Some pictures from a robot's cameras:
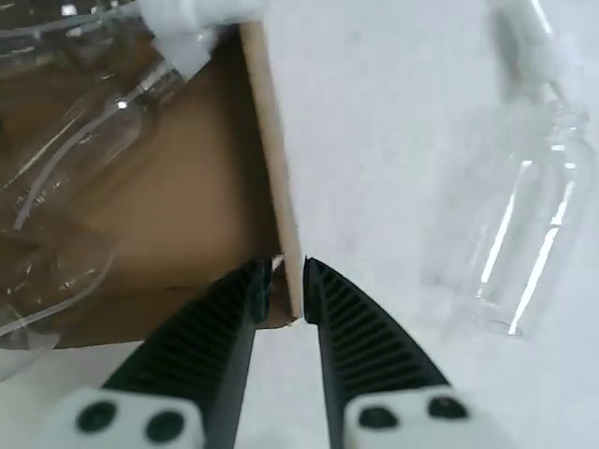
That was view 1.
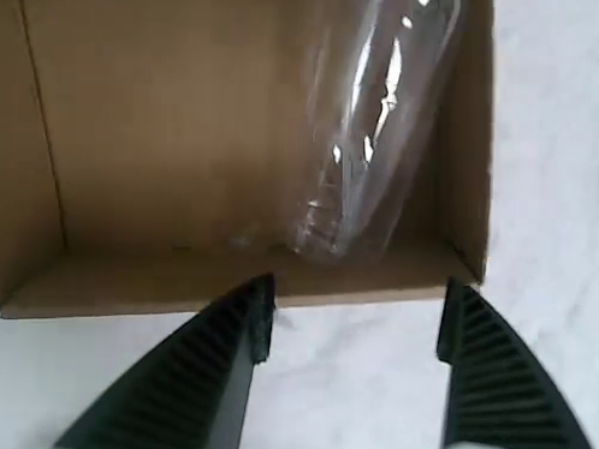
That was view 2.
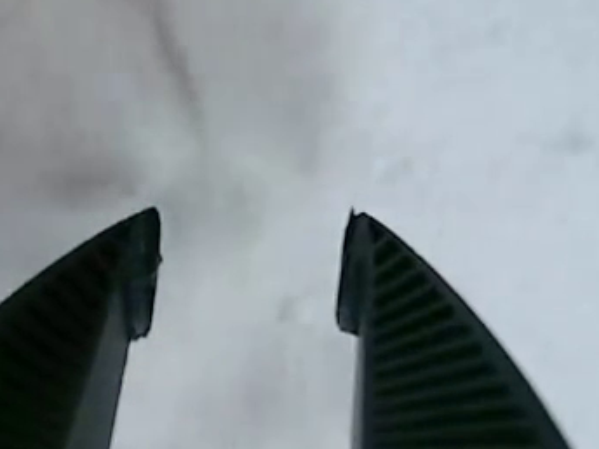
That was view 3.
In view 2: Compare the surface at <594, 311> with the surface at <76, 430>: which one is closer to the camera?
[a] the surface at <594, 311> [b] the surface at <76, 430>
b
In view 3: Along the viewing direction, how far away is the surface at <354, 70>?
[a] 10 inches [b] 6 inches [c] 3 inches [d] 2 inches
b
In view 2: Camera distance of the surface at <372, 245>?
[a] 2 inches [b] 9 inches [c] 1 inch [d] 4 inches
b
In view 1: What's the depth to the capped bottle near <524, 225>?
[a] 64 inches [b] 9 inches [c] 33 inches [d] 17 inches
b
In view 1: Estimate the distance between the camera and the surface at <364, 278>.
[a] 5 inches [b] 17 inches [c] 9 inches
c
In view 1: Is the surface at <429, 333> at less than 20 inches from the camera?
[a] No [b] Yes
b
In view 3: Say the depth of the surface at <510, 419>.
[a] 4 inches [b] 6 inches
a
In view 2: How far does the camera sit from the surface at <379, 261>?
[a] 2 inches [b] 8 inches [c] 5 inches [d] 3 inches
b
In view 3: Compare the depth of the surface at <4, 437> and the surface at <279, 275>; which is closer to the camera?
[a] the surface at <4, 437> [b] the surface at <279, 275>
a
